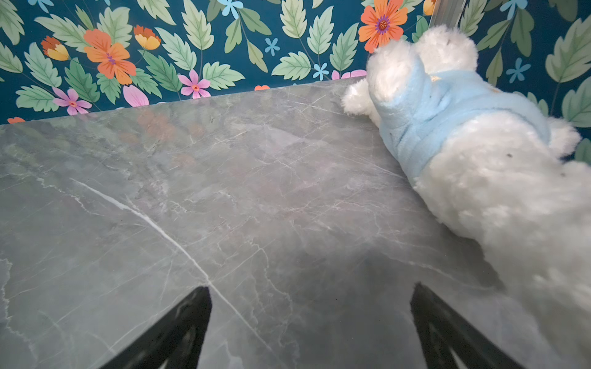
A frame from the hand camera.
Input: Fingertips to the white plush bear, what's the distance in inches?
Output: 4.8 inches
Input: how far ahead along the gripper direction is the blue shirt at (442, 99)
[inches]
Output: 4.2 inches
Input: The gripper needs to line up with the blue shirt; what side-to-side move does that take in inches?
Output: 4.1 inches right
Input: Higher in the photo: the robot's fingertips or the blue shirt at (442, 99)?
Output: the blue shirt at (442, 99)
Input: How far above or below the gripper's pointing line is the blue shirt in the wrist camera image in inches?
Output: 2.7 inches up
